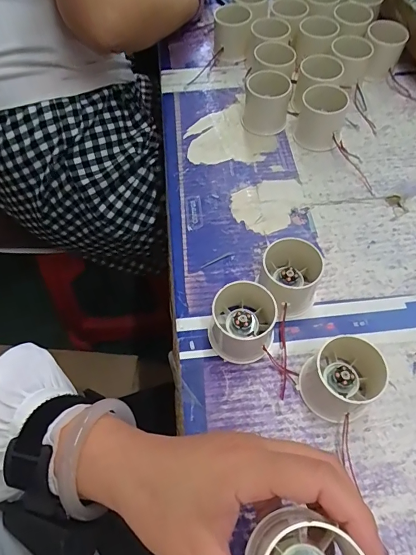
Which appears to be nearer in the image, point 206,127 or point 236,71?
point 206,127

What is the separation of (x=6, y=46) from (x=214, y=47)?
26.6 centimetres

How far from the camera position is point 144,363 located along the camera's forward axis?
0.871 metres

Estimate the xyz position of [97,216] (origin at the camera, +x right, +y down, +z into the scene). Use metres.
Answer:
(-0.151, -0.083, 0.540)

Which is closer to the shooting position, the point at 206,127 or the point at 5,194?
the point at 206,127

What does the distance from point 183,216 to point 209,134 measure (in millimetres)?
132

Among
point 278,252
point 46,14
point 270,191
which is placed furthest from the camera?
point 46,14

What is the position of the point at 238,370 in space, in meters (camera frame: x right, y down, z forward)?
(0.026, 0.079, 0.335)

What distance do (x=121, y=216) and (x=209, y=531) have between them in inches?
16.95

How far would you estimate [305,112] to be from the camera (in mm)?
445

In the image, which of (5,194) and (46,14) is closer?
(46,14)

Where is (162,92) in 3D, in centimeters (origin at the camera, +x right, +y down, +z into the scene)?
(-6.1, -25.1, 53.4)

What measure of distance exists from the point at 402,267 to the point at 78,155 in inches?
15.84

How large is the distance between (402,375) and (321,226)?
0.163m

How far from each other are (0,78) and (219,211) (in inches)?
12.10

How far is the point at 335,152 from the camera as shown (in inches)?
18.30

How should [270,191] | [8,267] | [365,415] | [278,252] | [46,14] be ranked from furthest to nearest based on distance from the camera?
[8,267]
[46,14]
[270,191]
[278,252]
[365,415]

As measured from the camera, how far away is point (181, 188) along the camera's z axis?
439mm

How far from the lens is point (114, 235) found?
1.858ft

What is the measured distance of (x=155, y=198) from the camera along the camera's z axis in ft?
1.881

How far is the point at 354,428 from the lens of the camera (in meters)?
0.309

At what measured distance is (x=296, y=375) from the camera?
1.089 ft

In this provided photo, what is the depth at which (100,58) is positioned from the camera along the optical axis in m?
0.533
